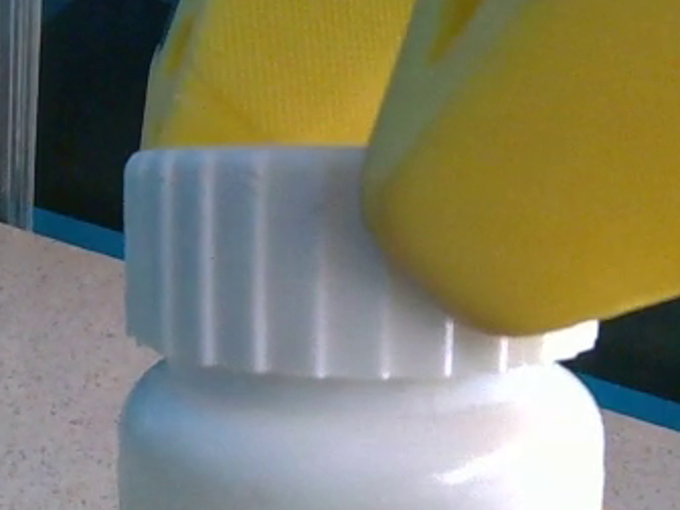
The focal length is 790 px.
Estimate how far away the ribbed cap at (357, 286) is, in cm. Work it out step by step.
Actual span ≈ 1.6 cm
Opposite edges: (357, 148), (357, 381)
Span in pixels = 381 − 148 = 233 px
Depth = focal length × actual span ÷ span in pixels = 790 × 1.6 ÷ 233 = 5.4 cm
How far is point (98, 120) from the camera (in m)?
0.722
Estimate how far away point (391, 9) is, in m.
0.116
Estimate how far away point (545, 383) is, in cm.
6.3
